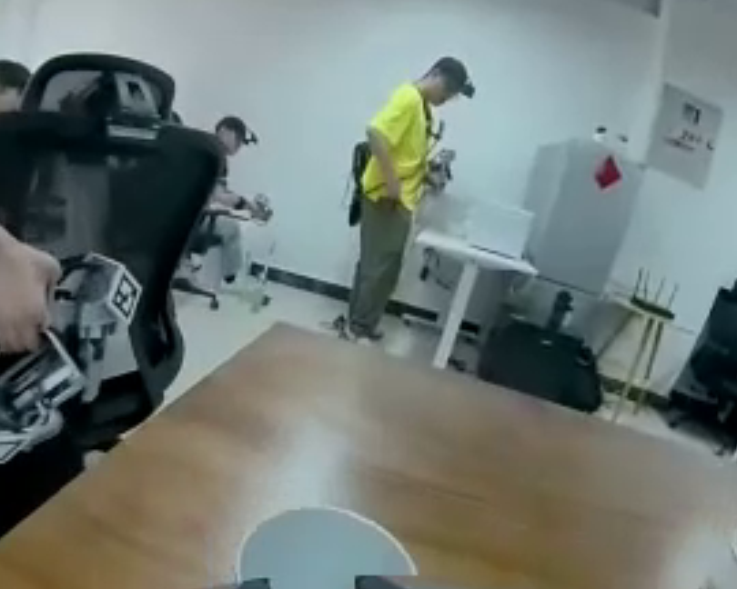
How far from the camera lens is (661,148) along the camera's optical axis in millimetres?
2567

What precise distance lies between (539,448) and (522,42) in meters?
3.18

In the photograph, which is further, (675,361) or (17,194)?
(675,361)

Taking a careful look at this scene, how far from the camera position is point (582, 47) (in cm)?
268.3

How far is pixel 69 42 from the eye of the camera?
3240 millimetres

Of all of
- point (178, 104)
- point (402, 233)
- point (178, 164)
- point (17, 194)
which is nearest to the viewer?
point (17, 194)

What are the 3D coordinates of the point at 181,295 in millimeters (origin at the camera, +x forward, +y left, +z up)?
(2659, 1277, 17)

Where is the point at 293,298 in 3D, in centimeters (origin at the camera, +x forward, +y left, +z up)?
(316.5, 57.9, -2.4)

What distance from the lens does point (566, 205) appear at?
238.8 centimetres

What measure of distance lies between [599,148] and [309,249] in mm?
2155

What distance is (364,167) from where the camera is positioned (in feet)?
8.04

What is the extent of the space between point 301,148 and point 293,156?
0.297ft

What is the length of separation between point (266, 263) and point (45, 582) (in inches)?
131.92

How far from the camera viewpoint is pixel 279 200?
10.799 ft

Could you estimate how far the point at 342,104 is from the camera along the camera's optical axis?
3.06m

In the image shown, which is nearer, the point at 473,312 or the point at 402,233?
the point at 402,233

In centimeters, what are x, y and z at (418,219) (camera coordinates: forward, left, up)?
(261.3, -31.6, 47.2)

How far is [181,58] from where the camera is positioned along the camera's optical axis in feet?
10.38

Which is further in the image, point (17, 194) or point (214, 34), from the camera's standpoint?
point (214, 34)

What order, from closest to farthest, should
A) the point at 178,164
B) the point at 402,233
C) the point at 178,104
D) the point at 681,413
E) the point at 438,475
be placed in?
the point at 438,475 → the point at 178,164 → the point at 402,233 → the point at 681,413 → the point at 178,104

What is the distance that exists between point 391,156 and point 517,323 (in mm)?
1108

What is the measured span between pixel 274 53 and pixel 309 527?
3.61m

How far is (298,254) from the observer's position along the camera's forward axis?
3.37 metres
